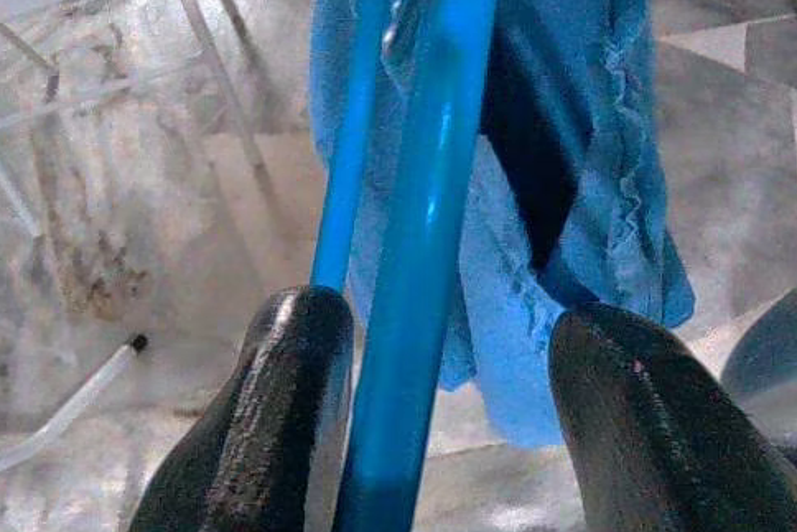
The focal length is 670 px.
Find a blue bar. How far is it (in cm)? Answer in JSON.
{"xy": [419, 261], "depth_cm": 8.9}
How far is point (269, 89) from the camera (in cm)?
118.3
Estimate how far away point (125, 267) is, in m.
1.044
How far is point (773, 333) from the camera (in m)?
0.361
